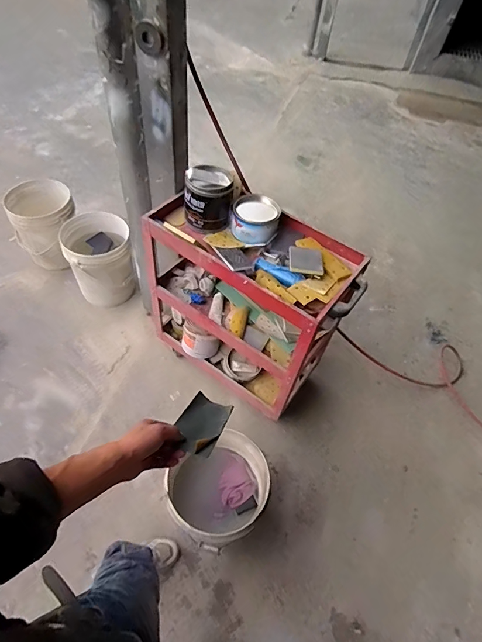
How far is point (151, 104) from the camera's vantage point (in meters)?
1.062

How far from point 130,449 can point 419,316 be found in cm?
182.1

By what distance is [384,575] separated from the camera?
4.212 ft

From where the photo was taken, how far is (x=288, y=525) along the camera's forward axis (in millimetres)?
1356

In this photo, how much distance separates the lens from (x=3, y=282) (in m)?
1.910

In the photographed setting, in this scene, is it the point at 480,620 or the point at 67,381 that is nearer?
the point at 480,620

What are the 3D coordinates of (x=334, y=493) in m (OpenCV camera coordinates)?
(0.350, 0.642, 1.435)

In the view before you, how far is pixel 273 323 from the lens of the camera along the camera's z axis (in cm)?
139.3

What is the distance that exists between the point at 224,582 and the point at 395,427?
35.31 inches

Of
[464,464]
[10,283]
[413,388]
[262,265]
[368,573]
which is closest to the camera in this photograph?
[262,265]

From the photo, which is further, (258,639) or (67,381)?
(67,381)

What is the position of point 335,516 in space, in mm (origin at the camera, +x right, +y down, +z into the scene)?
(338, 700, 1378)

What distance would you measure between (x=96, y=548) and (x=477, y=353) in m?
1.841

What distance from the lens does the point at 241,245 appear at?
3.959ft

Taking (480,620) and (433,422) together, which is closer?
(480,620)

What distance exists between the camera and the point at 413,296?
207.6 centimetres

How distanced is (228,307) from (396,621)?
1.159m

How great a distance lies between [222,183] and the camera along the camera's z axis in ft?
3.857

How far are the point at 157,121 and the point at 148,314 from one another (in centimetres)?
100.1

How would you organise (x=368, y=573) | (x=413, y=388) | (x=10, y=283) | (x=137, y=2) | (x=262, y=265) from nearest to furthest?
1. (x=137, y=2)
2. (x=262, y=265)
3. (x=368, y=573)
4. (x=413, y=388)
5. (x=10, y=283)

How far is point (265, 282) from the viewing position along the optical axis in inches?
43.43

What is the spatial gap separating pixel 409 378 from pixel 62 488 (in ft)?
5.378

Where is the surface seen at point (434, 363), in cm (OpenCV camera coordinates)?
(89.6, 19.7, 178.4)
